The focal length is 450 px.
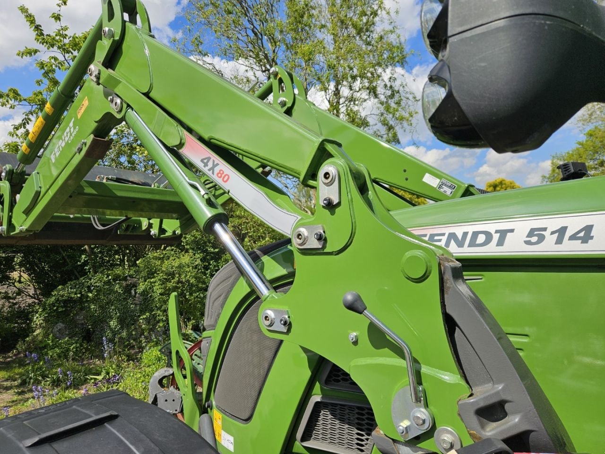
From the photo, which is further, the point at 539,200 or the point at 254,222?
the point at 254,222

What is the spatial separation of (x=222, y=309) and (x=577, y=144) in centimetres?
2931

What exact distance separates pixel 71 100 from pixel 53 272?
21.2 ft

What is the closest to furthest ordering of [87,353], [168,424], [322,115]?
[168,424] < [322,115] < [87,353]

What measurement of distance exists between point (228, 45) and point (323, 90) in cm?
338

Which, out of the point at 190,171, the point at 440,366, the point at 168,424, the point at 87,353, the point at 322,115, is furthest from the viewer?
the point at 87,353

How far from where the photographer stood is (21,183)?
10.7ft

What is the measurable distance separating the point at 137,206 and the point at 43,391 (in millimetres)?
3140

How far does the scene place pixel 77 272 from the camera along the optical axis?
8312 millimetres

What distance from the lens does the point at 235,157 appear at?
1.82 m

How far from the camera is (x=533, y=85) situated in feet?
3.45

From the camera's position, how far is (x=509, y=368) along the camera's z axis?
1.10 m

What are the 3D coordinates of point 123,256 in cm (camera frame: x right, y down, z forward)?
(-337, 55, 841)

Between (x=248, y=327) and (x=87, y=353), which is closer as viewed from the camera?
(x=248, y=327)

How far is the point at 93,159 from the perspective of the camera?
2.48m

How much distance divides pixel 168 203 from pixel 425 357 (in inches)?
116

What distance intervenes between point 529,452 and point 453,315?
0.37 m

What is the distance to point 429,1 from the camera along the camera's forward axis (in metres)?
1.26

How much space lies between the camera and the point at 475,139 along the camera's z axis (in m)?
1.37

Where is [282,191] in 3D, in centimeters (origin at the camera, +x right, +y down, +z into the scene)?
(-8, -14, 174)

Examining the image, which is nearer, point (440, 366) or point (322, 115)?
point (440, 366)

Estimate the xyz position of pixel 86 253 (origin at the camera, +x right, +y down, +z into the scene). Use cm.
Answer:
(-399, 49, 823)

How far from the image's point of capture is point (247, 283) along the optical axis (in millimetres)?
1698
